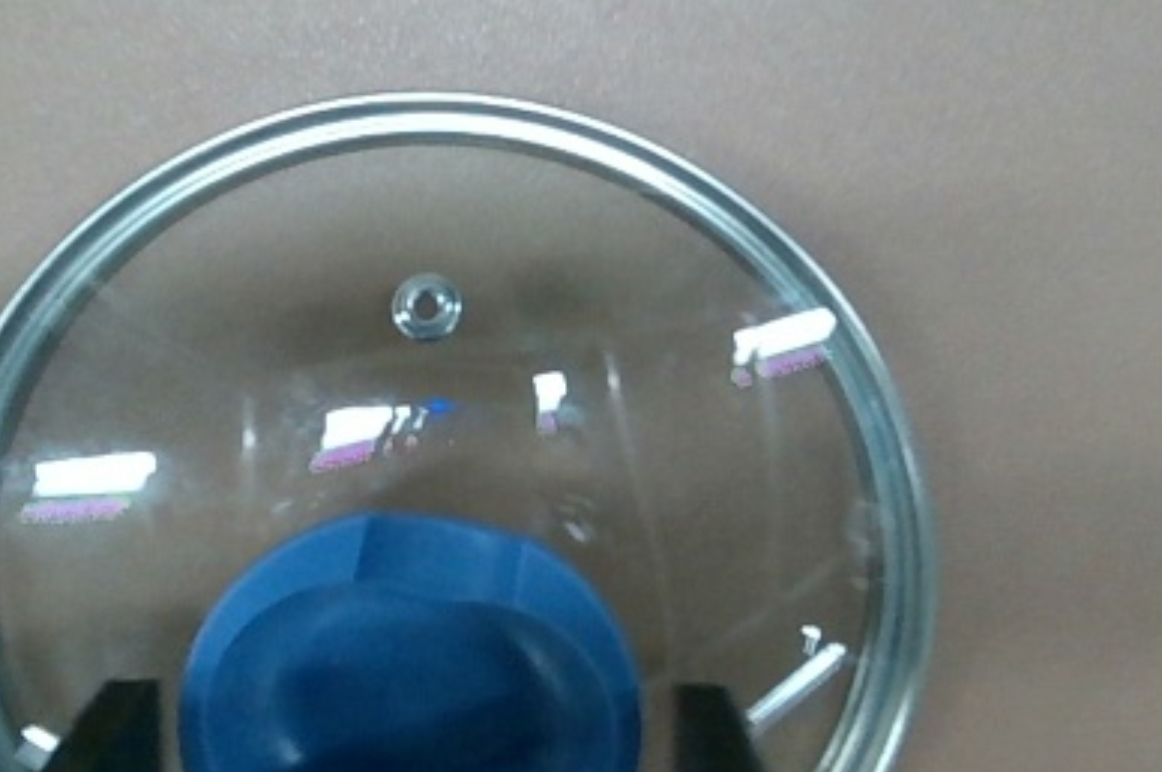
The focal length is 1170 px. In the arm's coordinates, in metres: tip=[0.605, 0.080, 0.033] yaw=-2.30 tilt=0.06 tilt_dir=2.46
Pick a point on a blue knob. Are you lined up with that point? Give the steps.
Blue knob: at (414, 713)
Where the gripper would land: (418, 729)
Error right in the picture ≈ -0.001 m
Error up in the picture ≈ 0.002 m
Picture right, in the arm's axes = (cos(yaw), sin(yaw)) = (cos(-2.30), sin(-2.30)) = (-0.666, -0.746)
Picture up, in the arm's axes = (-sin(yaw), cos(yaw)) = (0.746, -0.666)
Move = error right × picture right + error up × picture up = -0.001 × (-0.666, -0.746) + 0.002 × (0.746, -0.666) = (0.002, -0.001) m
Goal = tip + move = (0.605, 0.080) + (0.002, -0.001) = (0.607, 0.079) m
Length of the move = √(0.002² + (-0.001)²) = 0.002 m
Lined up (within 0.02 m)? 0.002 < 0.02, so yes
